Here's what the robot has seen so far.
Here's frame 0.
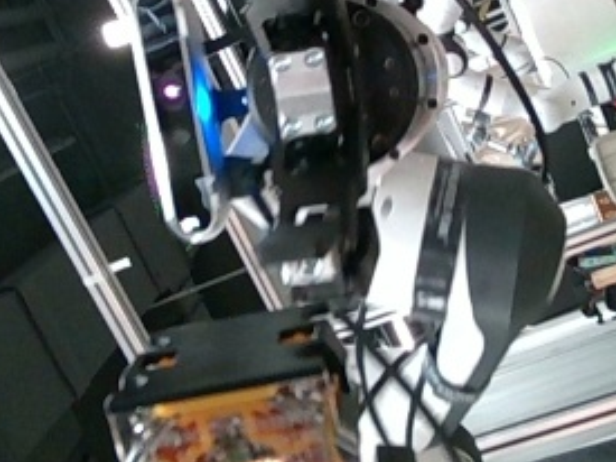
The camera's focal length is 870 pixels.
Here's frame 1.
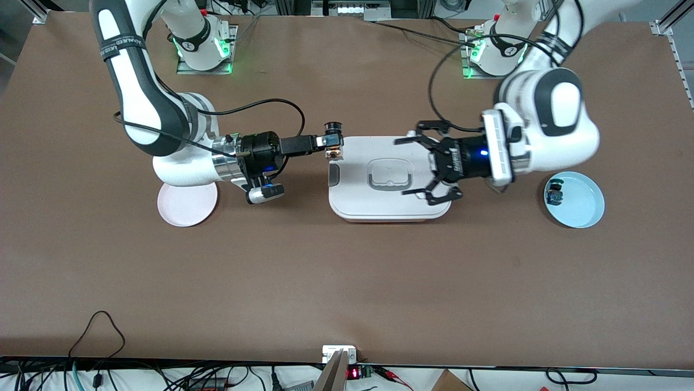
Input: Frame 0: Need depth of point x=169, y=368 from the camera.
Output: 14.6 cm
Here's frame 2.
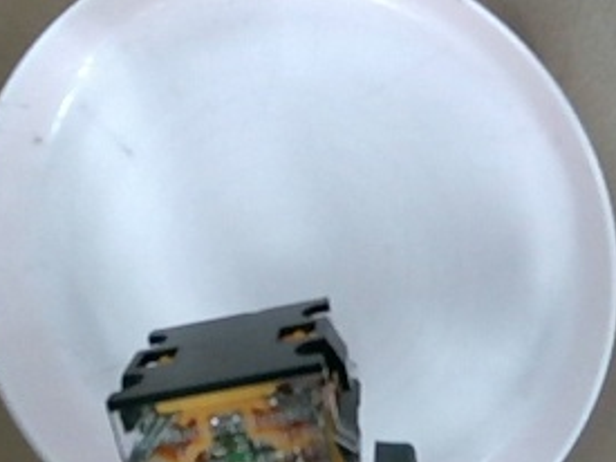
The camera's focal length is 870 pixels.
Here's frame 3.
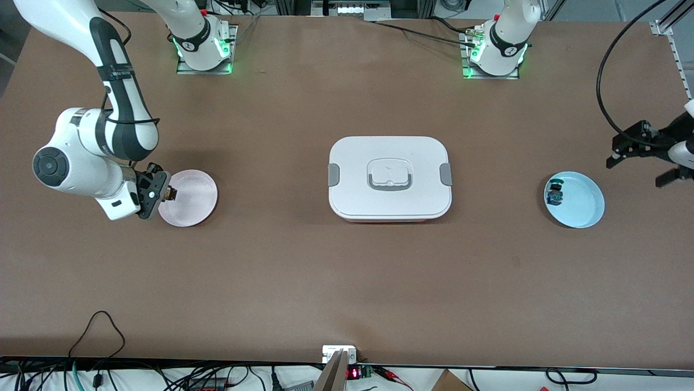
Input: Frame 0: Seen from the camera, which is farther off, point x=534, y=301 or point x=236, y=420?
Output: point x=534, y=301
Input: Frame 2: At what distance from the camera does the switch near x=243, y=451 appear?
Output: 13.8 cm
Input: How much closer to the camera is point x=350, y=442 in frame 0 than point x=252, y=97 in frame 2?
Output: 10.7 cm
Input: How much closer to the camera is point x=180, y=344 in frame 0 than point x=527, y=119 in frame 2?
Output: 7.1 cm
